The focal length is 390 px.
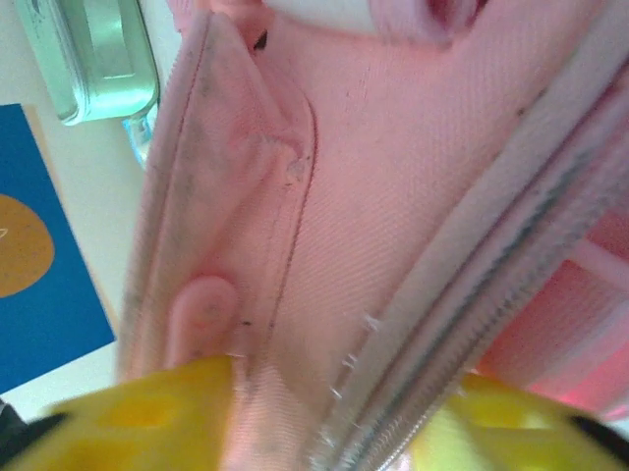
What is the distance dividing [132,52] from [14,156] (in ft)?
0.95

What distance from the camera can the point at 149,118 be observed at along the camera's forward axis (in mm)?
494

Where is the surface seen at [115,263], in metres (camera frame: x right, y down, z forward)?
(-0.343, 0.049, 0.668)

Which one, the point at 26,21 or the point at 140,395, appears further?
the point at 26,21

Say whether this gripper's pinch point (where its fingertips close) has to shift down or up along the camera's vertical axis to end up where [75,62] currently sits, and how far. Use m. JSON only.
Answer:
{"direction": "up", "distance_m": 0.215}

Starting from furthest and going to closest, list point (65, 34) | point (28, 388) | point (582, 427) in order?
point (28, 388)
point (65, 34)
point (582, 427)

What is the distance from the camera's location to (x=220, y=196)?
0.276 feet

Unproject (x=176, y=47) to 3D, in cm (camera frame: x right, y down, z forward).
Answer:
(-14.0, -19.3, 39.3)

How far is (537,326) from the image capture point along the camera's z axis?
0.07m

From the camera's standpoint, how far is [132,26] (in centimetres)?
42.6

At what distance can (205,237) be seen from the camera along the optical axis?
0.08m

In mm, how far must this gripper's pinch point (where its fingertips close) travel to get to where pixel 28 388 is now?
729

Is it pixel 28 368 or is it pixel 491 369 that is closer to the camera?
pixel 491 369

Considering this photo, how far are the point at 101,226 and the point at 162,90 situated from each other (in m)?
0.30

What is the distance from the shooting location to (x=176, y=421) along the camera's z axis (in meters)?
0.06

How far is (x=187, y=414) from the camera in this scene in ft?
0.21

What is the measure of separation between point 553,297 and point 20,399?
790mm

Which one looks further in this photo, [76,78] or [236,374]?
[76,78]

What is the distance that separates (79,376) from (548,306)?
77.5 centimetres

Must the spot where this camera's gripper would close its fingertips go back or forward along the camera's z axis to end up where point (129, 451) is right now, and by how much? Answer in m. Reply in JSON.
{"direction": "back", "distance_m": 0.035}

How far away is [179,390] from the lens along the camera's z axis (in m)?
0.07

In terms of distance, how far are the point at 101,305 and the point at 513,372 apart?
72.3 centimetres

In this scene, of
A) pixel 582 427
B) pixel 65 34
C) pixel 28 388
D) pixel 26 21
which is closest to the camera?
pixel 582 427

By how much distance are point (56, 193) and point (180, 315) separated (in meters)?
0.65

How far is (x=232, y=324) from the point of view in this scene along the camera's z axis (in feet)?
0.28

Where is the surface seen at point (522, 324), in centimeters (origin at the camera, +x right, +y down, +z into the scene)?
(3.7, 1.6, 6.8)

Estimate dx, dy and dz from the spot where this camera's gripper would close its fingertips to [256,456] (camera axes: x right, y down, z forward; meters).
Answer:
(-0.014, 0.014, -0.012)
